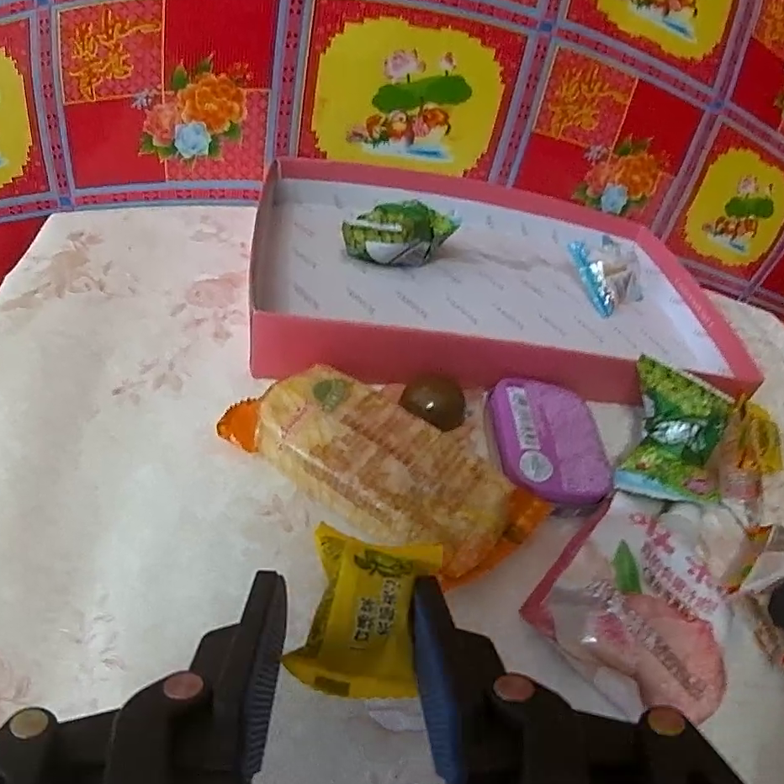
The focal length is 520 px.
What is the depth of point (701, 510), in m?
0.17
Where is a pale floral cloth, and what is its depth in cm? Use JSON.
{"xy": [69, 471], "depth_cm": 16.5}
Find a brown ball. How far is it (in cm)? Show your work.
Location: (432, 404)
Opposite edges: (408, 383), (466, 415)
Span in pixels = sqrt((466 - 408)**2 + (415 - 383)**2) = 66 px
Physical span ~ 2.6 cm
Depth = focal length * physical span / span in pixels = 520 * 2.6 / 66 = 20.5 cm
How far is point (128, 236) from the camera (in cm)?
26.3
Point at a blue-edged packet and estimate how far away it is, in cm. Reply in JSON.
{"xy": [603, 273], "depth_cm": 27.1}
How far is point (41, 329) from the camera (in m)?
0.20
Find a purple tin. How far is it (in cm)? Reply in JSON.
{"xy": [548, 442], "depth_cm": 18.1}
